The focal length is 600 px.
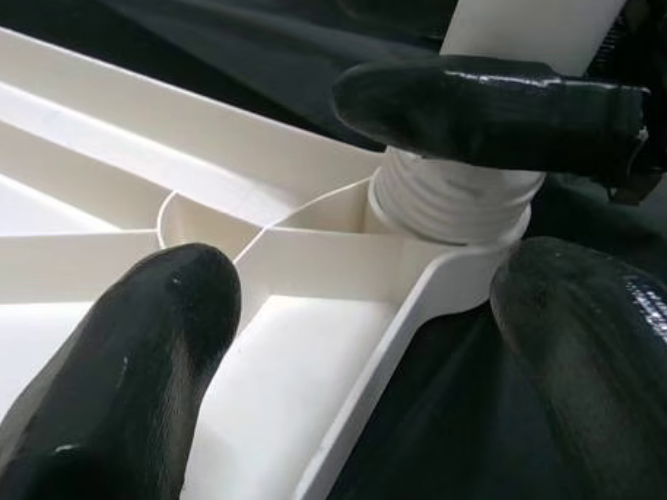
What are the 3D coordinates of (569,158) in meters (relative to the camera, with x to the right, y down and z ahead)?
(0.057, -0.022, 0.143)

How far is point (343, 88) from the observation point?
5.63 inches

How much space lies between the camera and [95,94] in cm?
24.0

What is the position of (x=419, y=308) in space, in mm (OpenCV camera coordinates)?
(24, 16, 169)

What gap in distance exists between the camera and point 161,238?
18.6 cm

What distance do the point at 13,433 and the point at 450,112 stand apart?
0.356ft

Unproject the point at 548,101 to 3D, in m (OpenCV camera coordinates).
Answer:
(0.049, -0.034, 0.135)

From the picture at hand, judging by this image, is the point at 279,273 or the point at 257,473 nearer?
the point at 257,473

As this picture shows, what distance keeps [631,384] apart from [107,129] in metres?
0.22

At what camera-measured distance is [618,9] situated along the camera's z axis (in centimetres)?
14.0

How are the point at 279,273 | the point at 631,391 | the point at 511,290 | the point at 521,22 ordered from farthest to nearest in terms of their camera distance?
the point at 279,273
the point at 521,22
the point at 511,290
the point at 631,391

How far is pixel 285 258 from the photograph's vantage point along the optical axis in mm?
182

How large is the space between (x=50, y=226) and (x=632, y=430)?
7.55 inches

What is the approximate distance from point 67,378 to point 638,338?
0.202 ft

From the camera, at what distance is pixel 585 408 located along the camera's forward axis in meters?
0.07

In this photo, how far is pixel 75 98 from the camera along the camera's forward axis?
24.5 cm

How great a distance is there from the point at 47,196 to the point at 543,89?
6.87 inches

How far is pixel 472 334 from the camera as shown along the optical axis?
0.18 meters

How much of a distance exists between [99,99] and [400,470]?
7.28 inches

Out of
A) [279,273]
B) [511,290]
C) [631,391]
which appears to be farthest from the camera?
[279,273]

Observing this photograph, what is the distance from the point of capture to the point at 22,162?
0.22 meters

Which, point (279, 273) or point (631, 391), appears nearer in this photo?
point (631, 391)

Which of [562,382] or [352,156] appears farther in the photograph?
[352,156]
